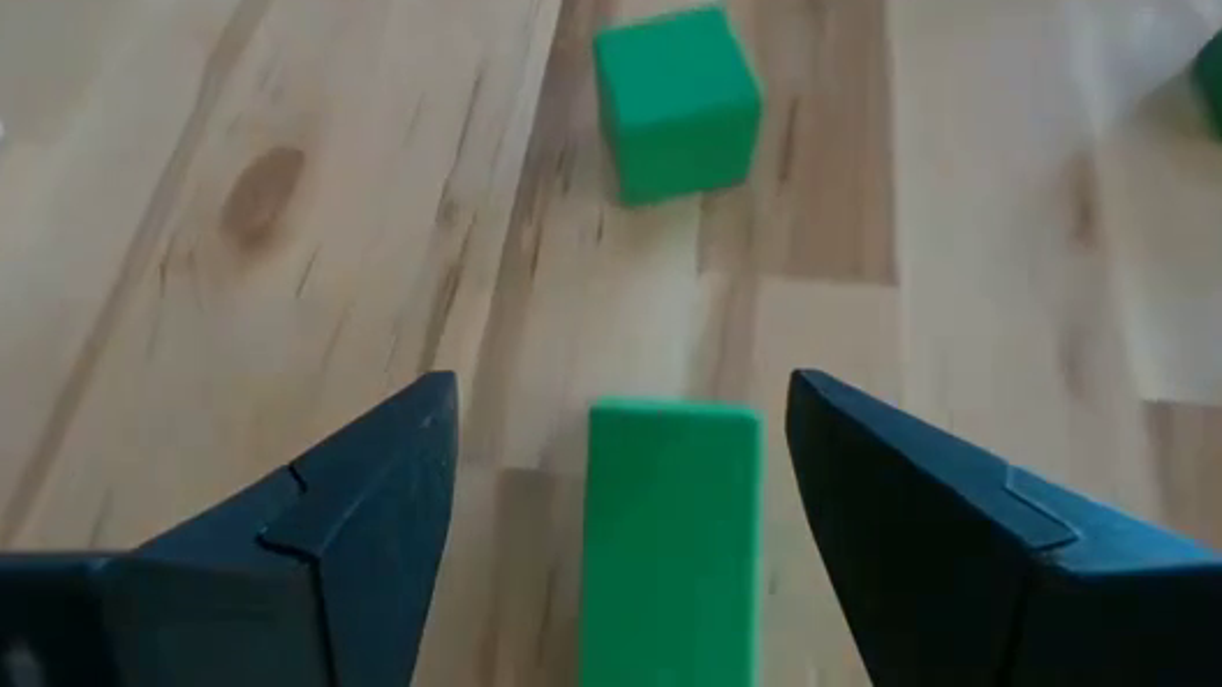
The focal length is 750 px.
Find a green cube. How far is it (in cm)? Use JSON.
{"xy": [679, 100], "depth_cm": 15.5}
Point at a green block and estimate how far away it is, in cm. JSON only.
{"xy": [670, 533], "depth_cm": 12.7}
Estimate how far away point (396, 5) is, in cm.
22.0
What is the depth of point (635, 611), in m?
0.126
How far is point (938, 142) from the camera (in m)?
0.179
